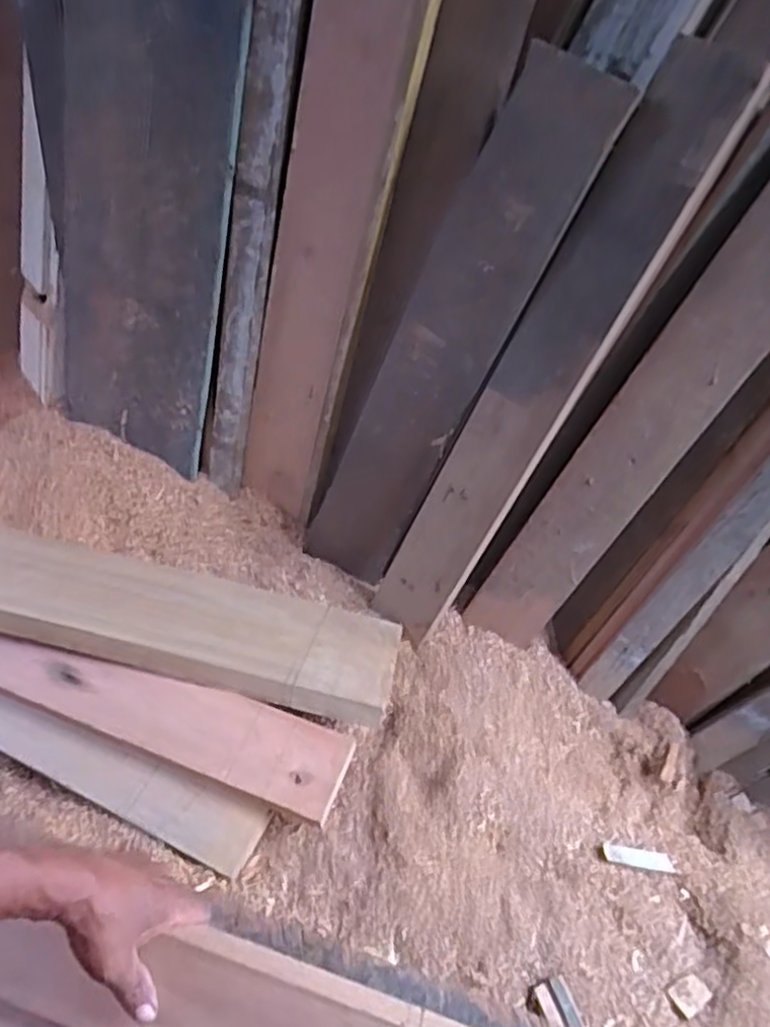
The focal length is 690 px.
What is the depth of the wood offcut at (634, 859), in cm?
91.2
